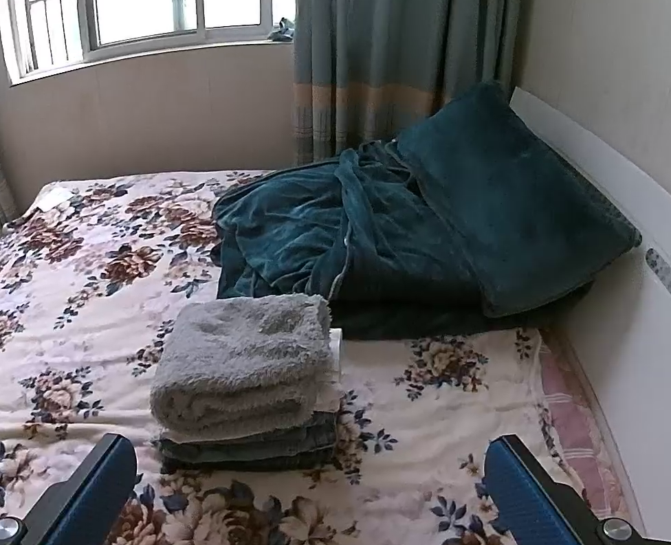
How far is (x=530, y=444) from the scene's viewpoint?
0.779 m

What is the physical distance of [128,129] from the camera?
172.4 cm

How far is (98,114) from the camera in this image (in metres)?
1.661

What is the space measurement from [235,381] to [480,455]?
512 millimetres

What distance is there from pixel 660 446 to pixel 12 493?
1.356m

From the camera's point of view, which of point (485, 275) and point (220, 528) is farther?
point (485, 275)

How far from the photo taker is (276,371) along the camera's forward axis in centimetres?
59.7

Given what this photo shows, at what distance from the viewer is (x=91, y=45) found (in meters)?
1.586

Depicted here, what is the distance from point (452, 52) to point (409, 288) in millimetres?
1135

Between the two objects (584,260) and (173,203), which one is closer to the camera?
(584,260)

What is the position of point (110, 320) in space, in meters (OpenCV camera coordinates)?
(-0.575, 0.114, 0.968)

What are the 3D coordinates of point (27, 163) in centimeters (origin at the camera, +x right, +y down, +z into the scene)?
(-159.9, -62.0, 174.5)

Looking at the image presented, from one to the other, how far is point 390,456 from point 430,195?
71.1 cm

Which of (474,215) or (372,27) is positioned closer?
(474,215)

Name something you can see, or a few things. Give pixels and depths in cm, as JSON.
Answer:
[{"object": "floral bedspread", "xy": [36, 343], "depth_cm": 88.3}]

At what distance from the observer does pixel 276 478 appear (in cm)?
68.9

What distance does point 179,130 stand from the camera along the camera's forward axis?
176.1 cm

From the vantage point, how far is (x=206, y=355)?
0.643m
